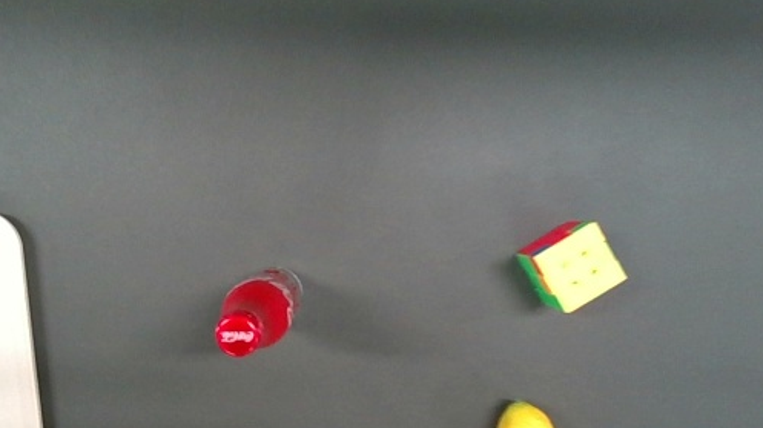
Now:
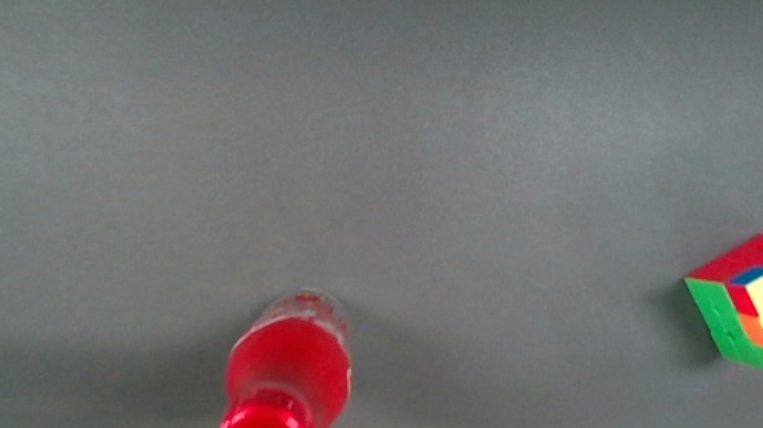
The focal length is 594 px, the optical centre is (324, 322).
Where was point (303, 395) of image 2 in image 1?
[258, 315]
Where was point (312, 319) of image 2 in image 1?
[269, 281]
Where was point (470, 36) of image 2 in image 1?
[371, 104]
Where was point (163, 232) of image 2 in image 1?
[181, 233]
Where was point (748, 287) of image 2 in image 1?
[535, 257]
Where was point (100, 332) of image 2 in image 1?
[142, 297]
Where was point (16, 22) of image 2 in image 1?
[86, 103]
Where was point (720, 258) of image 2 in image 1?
[536, 240]
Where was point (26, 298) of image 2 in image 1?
[95, 277]
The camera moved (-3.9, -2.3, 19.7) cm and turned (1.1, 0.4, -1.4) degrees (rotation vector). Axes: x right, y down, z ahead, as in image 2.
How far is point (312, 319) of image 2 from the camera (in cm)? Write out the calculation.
Match in image 1: (269, 281)
Lens distortion: small
Without the rotation = (269, 281) rotated by (-1.1, -0.4, 1.4) degrees = (266, 291)
Shift in x = 266 − 312 = -46 px
Pixels from centre = 266 − 324 = -58 px
Depth = (focal length × move right − pixels from centre × move ahead) ÷ shift = (594 × (-3.9) − (-58) × 19.7) ÷ (-46) = (-2316.6 − (-1142.6)) ÷ (-46) = -1174 ÷ (-46) = 25.5 cm
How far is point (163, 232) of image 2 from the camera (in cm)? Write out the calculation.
Match in image 1: (181, 233)
Lens distortion: small
Without the rotation = (181, 233) rotated by (-1.1, -0.4, 1.4) degrees = (179, 241)
Shift in x = 179 − 163 = 16 px
Pixels from centre = 179 − 324 = -145 px
Depth = (focal length × move right − pixels from centre × move ahead) ÷ shift = (594 × (-3.9) − (-145) × 19.7) ÷ 16 = (-2316.6 − (-2856.5)) ÷ 16 = 539.9 ÷ 16 = 33.7 cm
